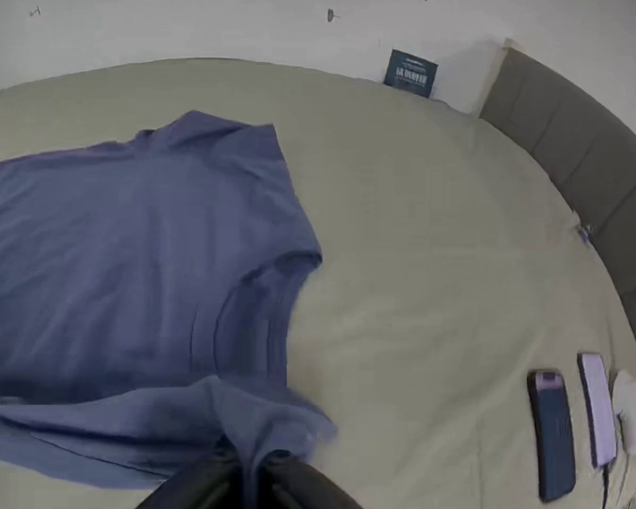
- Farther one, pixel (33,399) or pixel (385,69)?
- Pixel (385,69)
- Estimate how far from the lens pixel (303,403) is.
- Approx. 20.5 cm
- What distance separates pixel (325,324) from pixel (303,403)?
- Approx. 7.5 cm
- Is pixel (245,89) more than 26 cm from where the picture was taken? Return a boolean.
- True
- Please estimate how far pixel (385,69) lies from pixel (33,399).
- Approx. 119.0 cm
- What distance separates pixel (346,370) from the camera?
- Approx. 23.7 cm
